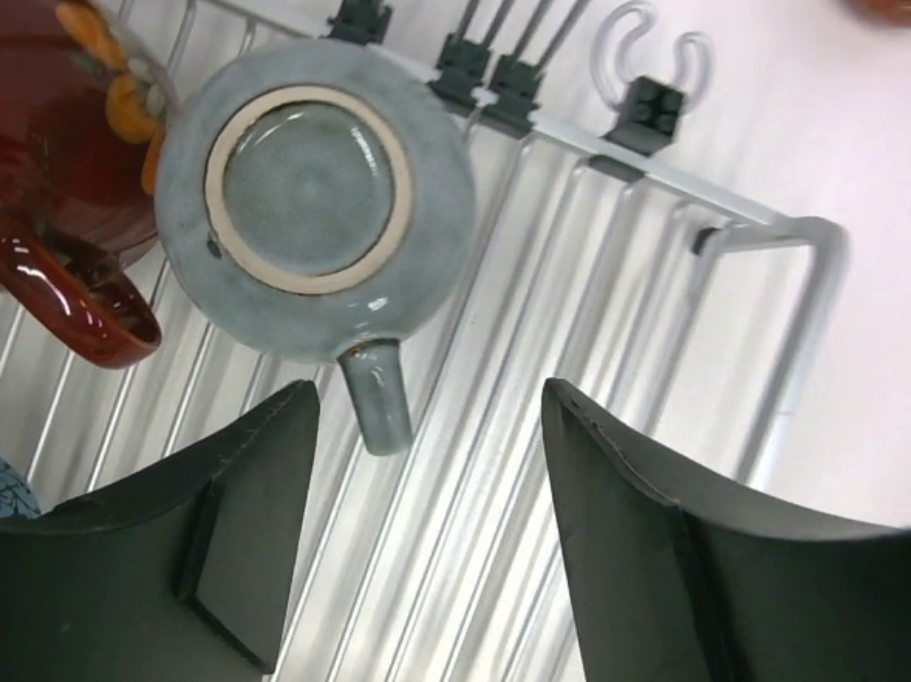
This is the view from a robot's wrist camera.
the grey-blue mug at <316, 201> or the wide red mug at <14, 147> closer to fingers
Reply in plain English.

Go with the grey-blue mug.

